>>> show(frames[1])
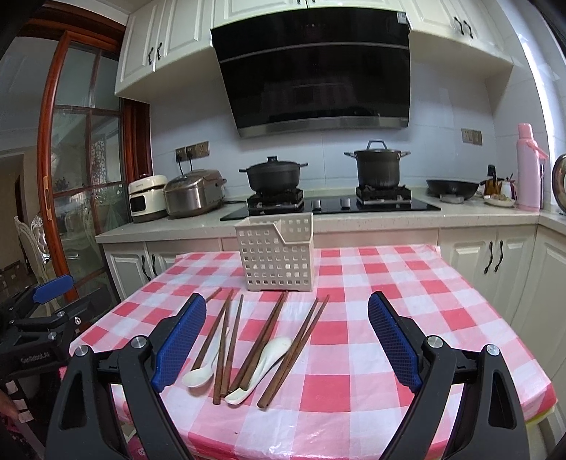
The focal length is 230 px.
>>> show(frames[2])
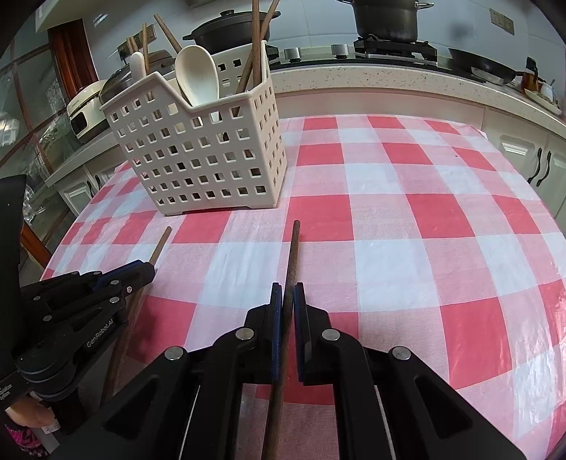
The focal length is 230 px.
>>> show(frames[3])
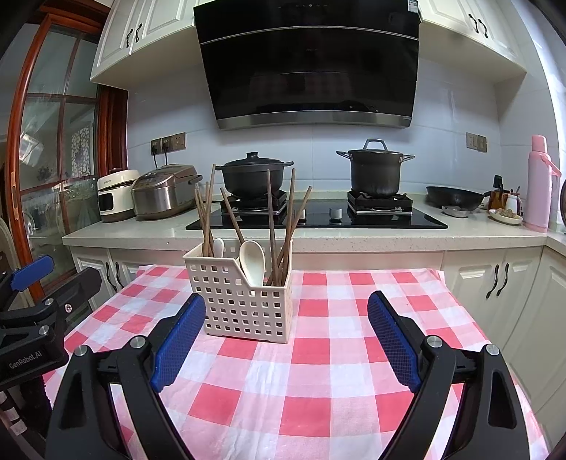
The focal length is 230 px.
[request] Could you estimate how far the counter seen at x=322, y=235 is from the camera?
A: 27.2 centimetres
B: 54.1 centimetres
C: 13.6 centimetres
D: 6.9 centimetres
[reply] B: 54.1 centimetres
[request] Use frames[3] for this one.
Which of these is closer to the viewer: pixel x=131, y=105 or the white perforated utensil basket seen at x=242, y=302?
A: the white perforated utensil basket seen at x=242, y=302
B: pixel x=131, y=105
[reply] A: the white perforated utensil basket seen at x=242, y=302
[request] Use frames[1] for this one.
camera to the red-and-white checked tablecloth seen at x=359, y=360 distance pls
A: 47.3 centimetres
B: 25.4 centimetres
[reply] B: 25.4 centimetres
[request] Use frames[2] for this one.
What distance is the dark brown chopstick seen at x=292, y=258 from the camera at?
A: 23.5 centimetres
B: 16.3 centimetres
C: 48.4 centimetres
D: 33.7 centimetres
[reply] B: 16.3 centimetres
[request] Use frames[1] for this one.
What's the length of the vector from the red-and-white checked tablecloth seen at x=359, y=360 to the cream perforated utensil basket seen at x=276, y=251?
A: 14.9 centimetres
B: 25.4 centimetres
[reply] B: 25.4 centimetres
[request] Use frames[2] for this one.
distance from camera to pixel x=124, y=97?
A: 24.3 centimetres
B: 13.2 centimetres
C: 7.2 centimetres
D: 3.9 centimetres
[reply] B: 13.2 centimetres
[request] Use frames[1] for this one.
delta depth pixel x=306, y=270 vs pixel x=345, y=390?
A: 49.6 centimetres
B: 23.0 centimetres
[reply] B: 23.0 centimetres
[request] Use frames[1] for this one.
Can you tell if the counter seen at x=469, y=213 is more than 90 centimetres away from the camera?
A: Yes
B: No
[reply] B: No
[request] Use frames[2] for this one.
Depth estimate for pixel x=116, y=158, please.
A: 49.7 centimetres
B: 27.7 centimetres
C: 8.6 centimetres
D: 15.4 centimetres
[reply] A: 49.7 centimetres
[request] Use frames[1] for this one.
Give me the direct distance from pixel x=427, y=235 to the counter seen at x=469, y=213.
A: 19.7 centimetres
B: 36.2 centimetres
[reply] A: 19.7 centimetres
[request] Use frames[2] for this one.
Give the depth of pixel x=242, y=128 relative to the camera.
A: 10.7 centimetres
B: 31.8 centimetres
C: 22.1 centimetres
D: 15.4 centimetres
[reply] D: 15.4 centimetres
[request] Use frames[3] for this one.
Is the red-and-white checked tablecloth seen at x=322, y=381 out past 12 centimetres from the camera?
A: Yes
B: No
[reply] A: Yes
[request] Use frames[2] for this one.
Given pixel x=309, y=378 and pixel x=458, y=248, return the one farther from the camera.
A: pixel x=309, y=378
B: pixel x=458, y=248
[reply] B: pixel x=458, y=248
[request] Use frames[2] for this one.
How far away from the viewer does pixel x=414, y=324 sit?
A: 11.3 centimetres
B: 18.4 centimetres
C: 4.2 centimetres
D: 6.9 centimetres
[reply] A: 11.3 centimetres
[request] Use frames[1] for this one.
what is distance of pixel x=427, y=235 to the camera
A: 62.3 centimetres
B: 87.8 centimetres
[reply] A: 62.3 centimetres
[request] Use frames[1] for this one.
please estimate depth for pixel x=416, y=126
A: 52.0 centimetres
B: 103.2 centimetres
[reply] B: 103.2 centimetres
